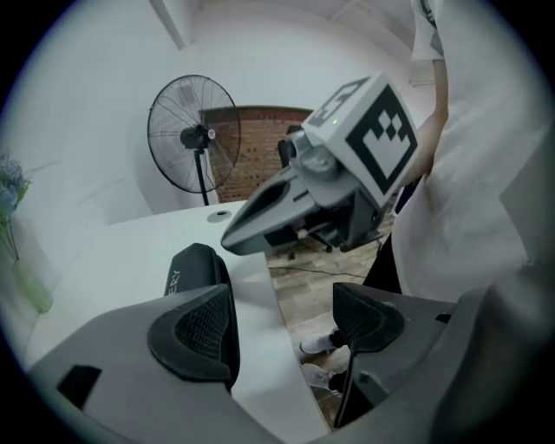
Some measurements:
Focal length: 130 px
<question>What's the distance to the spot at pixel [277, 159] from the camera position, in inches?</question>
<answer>65.6 in</answer>
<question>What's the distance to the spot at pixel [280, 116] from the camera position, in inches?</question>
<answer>54.6 in</answer>
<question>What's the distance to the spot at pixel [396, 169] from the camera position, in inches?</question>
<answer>3.1 in</answer>
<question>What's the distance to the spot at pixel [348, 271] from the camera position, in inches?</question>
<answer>39.8 in</answer>
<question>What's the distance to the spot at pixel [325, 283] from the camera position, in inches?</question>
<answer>37.0 in</answer>
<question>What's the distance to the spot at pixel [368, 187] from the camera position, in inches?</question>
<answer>3.2 in</answer>
